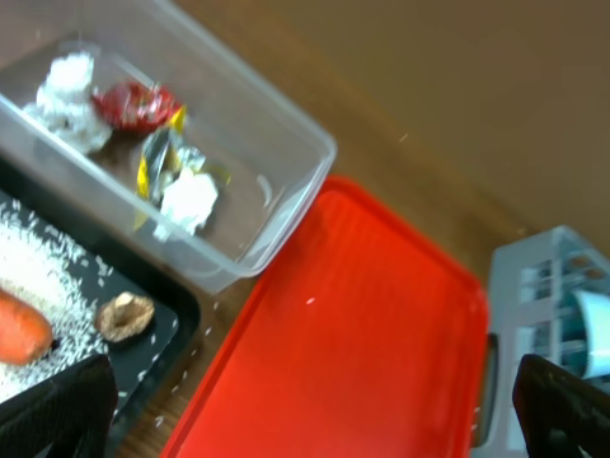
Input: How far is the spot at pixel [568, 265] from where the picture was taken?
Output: 61.0 centimetres.
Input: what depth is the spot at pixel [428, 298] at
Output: 52.5 centimetres.
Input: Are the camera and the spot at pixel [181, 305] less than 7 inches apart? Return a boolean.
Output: False
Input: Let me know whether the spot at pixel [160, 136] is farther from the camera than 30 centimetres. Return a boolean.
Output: True
